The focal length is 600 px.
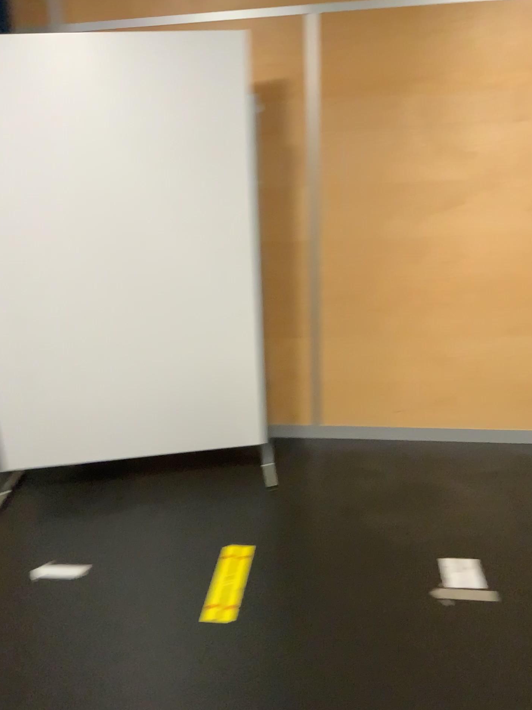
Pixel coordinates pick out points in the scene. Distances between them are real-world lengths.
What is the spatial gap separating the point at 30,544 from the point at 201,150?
175cm

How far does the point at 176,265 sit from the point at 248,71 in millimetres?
837

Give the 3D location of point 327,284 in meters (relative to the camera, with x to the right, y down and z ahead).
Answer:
(0.31, -0.35, 2.98)

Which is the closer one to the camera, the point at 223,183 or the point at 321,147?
the point at 223,183

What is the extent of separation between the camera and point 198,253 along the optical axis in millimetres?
2583

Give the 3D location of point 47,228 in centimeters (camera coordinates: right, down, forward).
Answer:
(-90, -52, 246)

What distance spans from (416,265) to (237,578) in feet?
5.45

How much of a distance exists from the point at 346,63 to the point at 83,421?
78.8 inches

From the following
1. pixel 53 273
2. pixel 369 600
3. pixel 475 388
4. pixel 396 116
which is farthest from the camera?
pixel 475 388

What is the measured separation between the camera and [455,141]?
8.79 feet

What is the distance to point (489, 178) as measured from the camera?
8.85 ft

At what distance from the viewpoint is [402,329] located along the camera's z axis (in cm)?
300

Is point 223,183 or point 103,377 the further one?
point 103,377

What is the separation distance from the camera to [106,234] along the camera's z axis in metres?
2.50

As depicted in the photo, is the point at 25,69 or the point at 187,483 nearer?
the point at 25,69

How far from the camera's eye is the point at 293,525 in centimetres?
249

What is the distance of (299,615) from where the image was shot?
2.00m

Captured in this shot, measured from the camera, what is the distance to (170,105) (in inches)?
93.2

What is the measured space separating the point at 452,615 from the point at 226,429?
1318mm

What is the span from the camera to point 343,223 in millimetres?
2875

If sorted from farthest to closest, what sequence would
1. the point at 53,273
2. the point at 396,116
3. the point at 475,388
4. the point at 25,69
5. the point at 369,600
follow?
the point at 475,388
the point at 396,116
the point at 53,273
the point at 25,69
the point at 369,600

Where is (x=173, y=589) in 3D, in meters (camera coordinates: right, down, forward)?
(-0.33, 0.84, 2.14)

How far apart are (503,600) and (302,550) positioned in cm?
73
